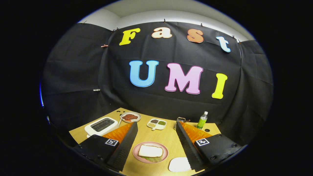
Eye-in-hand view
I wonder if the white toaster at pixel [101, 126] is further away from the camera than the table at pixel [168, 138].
no
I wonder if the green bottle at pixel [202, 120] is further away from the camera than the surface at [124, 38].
no
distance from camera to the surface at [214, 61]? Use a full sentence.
Along the camera's viewing axis, the surface at [214, 61] is 0.601 metres out.
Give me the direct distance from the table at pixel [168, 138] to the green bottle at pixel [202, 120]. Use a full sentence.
The real-world distance between the table at pixel [168, 138] and the green bottle at pixel [202, 120] is approximately 0.298 metres.
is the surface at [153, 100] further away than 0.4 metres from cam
yes
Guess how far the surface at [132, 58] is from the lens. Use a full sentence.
From where the picture was taken, the surface at [132, 58] is about 0.769 metres away.
